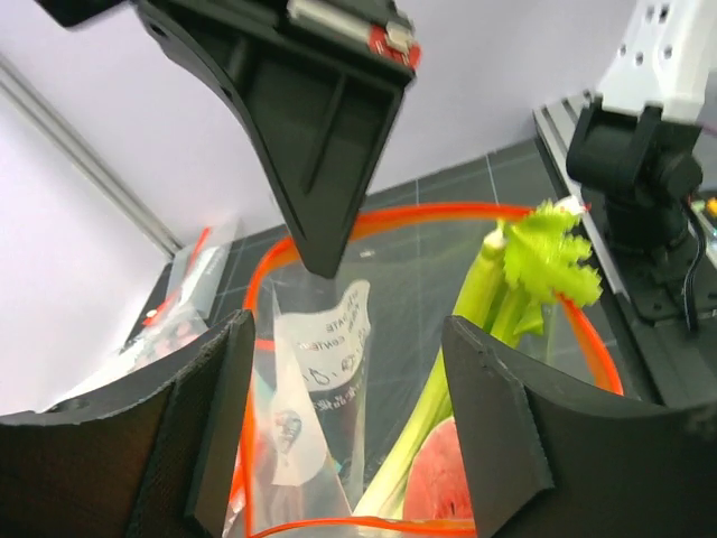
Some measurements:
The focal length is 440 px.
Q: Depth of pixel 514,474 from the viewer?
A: about 3.3 in
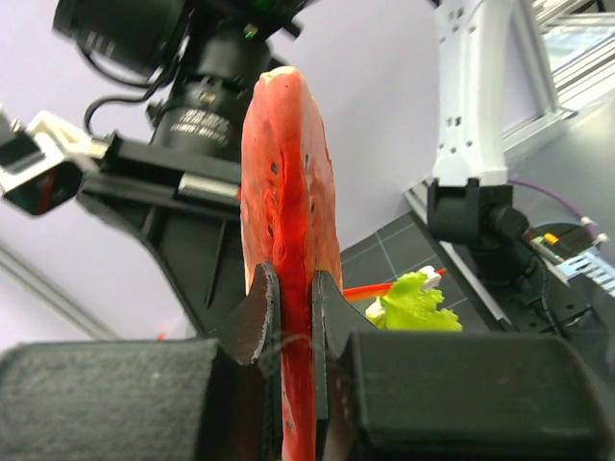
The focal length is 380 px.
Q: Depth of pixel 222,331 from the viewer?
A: about 3.3 in
